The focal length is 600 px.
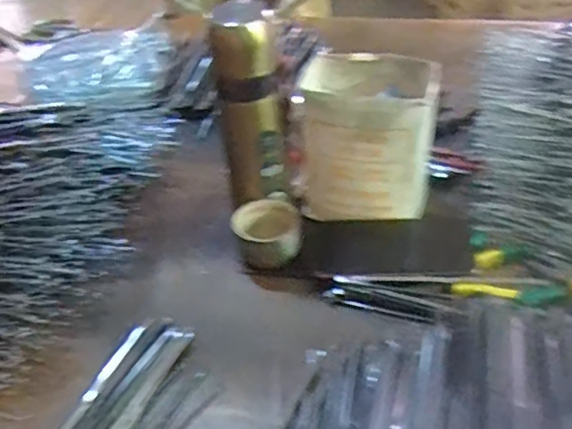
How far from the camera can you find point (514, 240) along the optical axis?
585mm

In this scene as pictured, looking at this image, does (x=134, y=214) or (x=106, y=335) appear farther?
(x=134, y=214)

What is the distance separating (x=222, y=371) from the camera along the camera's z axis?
52.5cm

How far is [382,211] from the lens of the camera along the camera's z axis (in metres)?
0.610

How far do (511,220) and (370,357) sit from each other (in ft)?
0.678

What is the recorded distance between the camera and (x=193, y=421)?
48.7cm

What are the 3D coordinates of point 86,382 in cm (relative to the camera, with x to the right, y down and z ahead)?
(-17.4, 14.5, 51.9)

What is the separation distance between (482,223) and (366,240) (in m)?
0.121

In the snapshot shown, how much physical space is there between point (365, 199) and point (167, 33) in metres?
0.550

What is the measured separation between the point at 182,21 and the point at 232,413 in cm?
69.9

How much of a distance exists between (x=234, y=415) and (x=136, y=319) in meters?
0.149

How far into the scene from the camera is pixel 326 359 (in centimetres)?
51.1

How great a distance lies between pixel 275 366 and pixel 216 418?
6.7 cm

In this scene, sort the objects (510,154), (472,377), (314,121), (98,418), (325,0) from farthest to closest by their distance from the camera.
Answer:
(325,0) → (510,154) → (314,121) → (98,418) → (472,377)

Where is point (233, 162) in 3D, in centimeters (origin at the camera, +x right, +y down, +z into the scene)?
(-5.4, -5.3, 61.1)

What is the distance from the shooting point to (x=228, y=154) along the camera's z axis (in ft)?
1.980

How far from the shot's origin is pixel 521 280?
1.871 ft

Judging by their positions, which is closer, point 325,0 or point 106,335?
point 106,335

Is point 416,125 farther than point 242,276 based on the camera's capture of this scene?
No

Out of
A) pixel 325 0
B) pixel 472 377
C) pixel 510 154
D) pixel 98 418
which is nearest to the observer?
pixel 472 377

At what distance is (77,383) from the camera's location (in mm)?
518

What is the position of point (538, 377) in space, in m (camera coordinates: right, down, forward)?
(0.176, 0.114, 0.423)

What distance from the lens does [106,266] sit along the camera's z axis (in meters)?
0.609
